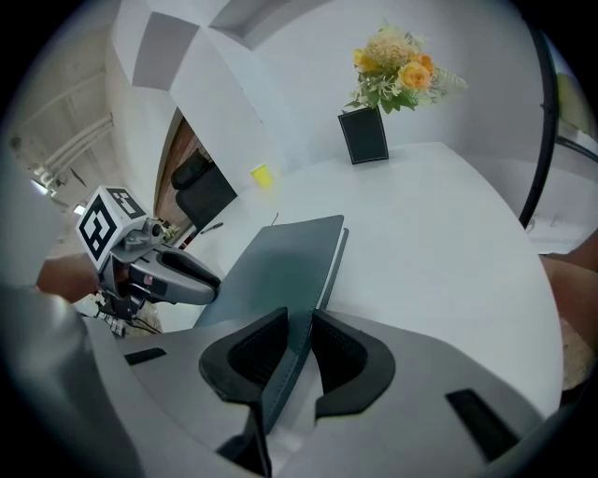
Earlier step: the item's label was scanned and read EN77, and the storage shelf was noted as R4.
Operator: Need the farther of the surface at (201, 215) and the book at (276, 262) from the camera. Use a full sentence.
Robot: Given the surface at (201, 215) and the book at (276, 262), the farther one from the lens is the surface at (201, 215).
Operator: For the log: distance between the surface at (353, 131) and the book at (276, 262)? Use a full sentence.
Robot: Measured in 3D, the distance from the surface at (353, 131) to the book at (276, 262) is 31.4 cm.
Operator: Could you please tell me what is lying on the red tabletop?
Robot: The tabletop is actually white, and a dark-covered book or folder is lying on it.
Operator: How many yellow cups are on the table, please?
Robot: There is one yellow cup on the table.
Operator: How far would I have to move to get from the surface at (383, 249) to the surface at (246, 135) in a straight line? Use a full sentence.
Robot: The surface at (246, 135) lies at a distance from the surface at (383, 249) of about 61.2 cm.
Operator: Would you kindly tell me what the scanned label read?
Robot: EN77
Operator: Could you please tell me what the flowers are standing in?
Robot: A dark, square-sided vase
